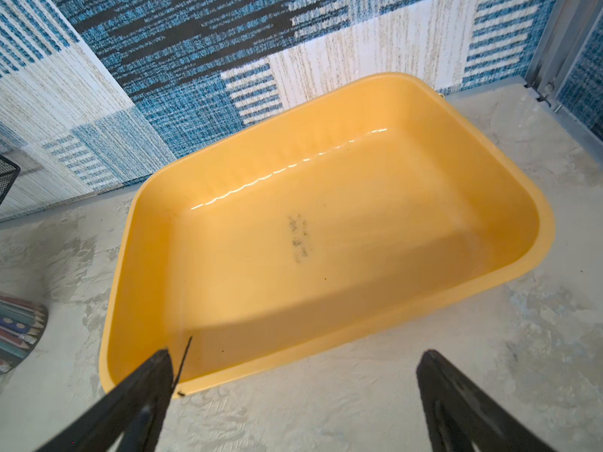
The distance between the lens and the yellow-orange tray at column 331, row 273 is 26.4 centimeters.
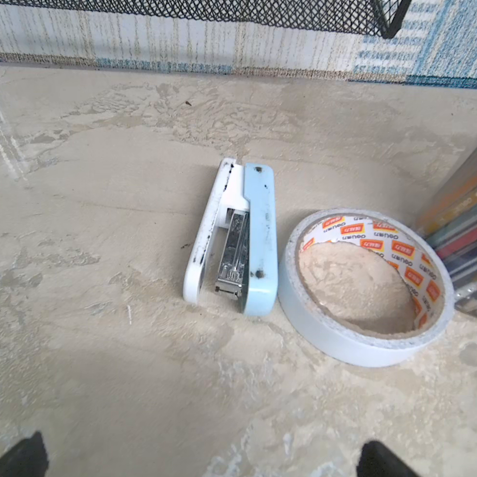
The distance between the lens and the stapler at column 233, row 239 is 19.0 centimeters.
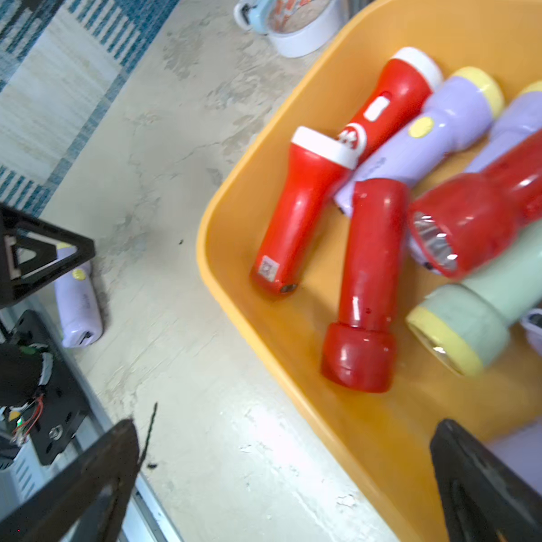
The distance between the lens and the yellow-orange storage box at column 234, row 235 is 25.1 centimeters.
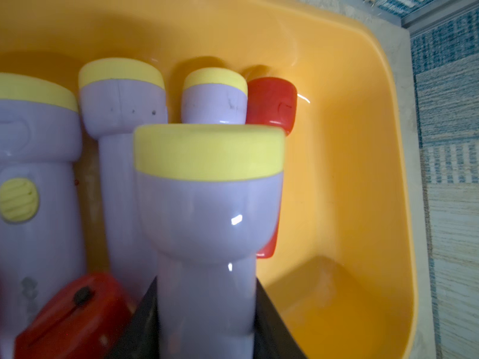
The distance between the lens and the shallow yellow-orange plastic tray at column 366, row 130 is 17.4 centimeters.
